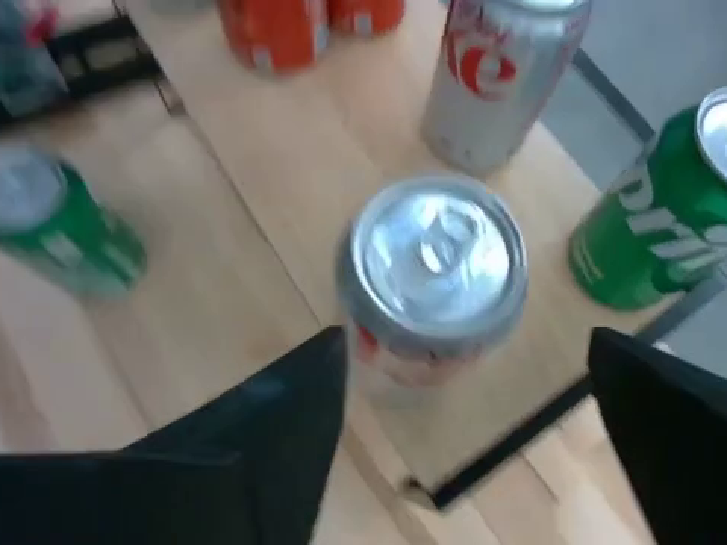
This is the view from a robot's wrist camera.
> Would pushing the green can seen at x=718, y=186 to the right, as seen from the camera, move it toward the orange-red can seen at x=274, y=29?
No.
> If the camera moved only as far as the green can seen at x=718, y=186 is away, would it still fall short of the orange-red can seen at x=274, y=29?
Yes.
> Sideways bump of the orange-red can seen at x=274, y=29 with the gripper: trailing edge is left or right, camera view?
Right.
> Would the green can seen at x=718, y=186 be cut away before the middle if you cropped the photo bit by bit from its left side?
No.
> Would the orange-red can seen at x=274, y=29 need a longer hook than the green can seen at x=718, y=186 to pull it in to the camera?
Yes.
